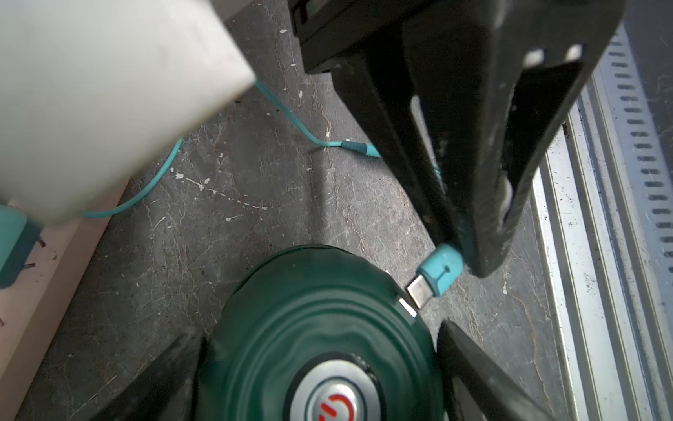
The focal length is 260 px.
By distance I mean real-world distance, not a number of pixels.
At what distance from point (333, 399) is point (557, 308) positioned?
218 millimetres

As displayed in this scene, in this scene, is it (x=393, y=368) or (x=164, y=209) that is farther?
(x=164, y=209)

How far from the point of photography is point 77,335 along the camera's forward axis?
0.541ft

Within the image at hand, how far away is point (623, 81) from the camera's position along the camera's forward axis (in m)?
0.256

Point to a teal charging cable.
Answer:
(440, 269)

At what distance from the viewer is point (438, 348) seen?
0.305 ft

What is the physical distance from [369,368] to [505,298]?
0.576 ft

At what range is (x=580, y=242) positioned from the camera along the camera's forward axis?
0.226m

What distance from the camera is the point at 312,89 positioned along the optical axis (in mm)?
214

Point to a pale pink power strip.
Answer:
[6, 335]

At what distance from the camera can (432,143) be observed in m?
0.067

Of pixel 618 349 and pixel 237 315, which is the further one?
pixel 618 349

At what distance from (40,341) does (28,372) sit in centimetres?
1.7

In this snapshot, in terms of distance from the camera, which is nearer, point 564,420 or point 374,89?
point 374,89

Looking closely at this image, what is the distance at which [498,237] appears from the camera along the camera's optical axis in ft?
0.285

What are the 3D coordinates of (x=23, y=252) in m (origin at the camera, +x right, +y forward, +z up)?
(-0.176, 0.138, -0.022)

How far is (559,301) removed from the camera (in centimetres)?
21.6

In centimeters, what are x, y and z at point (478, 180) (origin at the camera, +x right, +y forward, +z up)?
(3.5, 6.7, 0.7)

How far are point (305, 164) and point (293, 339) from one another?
0.145m
